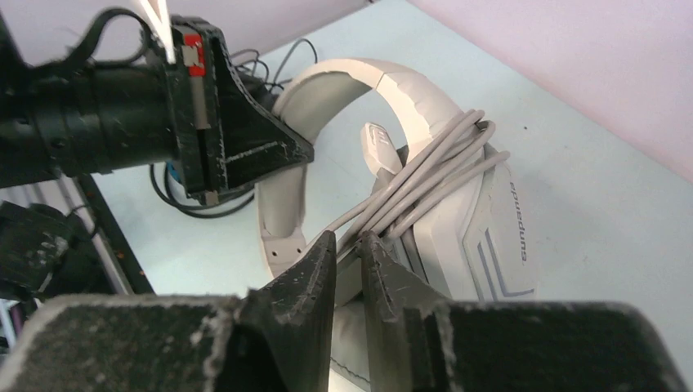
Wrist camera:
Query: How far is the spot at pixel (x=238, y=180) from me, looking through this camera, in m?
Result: 0.23 meters.
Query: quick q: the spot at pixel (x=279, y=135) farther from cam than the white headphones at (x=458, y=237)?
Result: Yes.
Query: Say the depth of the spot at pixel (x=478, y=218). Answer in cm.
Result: 14 centimeters.
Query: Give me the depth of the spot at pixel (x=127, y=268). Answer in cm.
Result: 46 centimeters.
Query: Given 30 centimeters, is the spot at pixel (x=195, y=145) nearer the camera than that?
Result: Yes.
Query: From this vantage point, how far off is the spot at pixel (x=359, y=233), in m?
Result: 0.14 meters.
